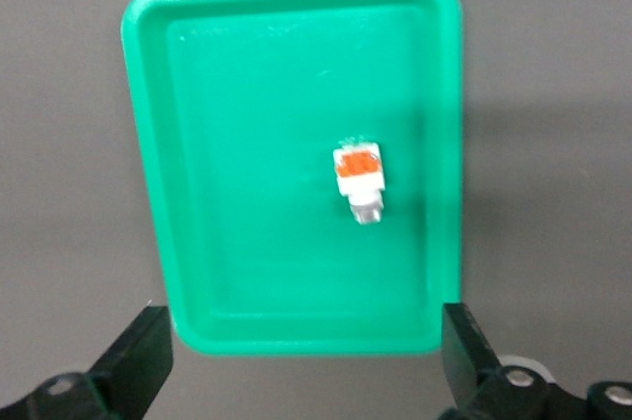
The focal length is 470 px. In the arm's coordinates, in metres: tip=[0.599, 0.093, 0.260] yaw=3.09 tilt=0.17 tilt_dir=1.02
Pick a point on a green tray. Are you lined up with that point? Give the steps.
Green tray: at (257, 74)
Spot straight below the gripper: (347, 168)
Offset right in the image ≈ -0.078 m
Offset up in the image ≈ 0.075 m
Image right, in the arm's axes = (cos(yaw), sin(yaw)) = (cos(3.09), sin(3.09)) = (-0.999, 0.052)
Image up, in the arm's axes = (-sin(yaw), cos(yaw)) = (-0.052, -0.999)
Move = offset right * image right + offset up * image up = -0.078 * (-0.999, 0.052) + 0.075 * (-0.052, -0.999) = (0.074, -0.079) m
Goal = tip + move = (0.599, 0.093) + (0.074, -0.079) = (0.673, 0.014) m
Distance to move = sqrt(0.074^2 + (-0.079)^2) = 0.108 m
Lined up (within 0.02 m)? 0.108 >= 0.02, so no
